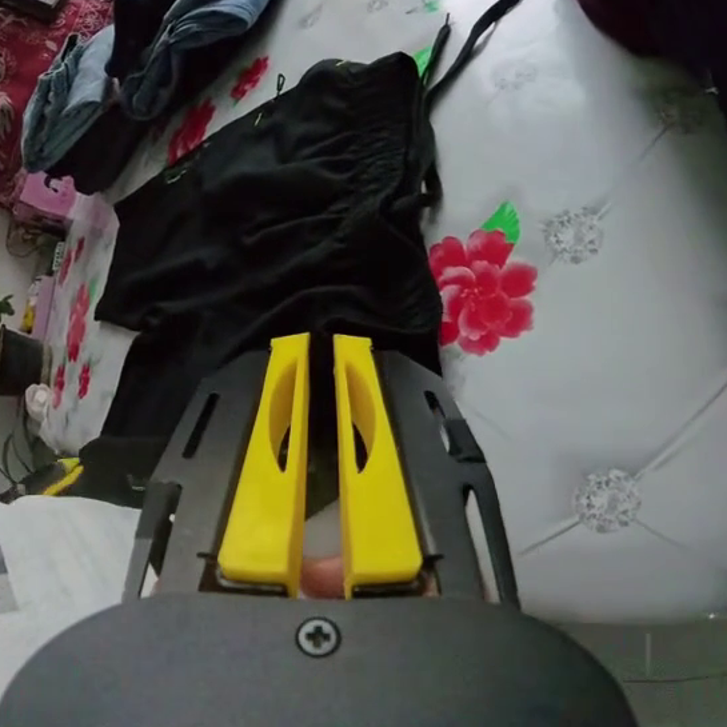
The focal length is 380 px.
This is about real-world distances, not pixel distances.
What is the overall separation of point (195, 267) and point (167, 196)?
19.1 centimetres

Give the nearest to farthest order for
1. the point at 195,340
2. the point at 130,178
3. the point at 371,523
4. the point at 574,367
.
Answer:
1. the point at 371,523
2. the point at 574,367
3. the point at 195,340
4. the point at 130,178

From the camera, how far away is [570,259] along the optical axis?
19.2cm

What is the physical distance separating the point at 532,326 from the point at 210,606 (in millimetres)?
202

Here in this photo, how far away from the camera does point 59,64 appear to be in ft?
1.527

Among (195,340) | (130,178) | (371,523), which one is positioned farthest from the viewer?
(130,178)

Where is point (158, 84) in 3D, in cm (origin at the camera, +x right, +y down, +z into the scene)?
(-32.2, -46.4, 45.3)

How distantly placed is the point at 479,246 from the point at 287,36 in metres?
0.438

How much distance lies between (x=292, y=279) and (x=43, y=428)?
107.1cm

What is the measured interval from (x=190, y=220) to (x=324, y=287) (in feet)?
0.912

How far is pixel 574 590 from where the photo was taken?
164 millimetres

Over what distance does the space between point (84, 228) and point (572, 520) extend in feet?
3.913

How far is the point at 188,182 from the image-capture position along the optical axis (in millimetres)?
431

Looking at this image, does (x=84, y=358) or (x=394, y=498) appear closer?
(x=394, y=498)

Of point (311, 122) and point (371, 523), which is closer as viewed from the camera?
point (371, 523)

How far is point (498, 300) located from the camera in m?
0.213

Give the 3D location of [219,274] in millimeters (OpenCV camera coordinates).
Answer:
(-148, -93, 361)

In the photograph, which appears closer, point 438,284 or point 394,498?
point 394,498

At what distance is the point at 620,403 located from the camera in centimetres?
17.0

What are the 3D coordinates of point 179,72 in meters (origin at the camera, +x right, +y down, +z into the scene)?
(-0.273, -0.462, 0.436)

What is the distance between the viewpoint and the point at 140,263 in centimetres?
47.9

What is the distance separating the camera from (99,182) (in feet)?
2.345

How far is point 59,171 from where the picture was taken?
0.643 m
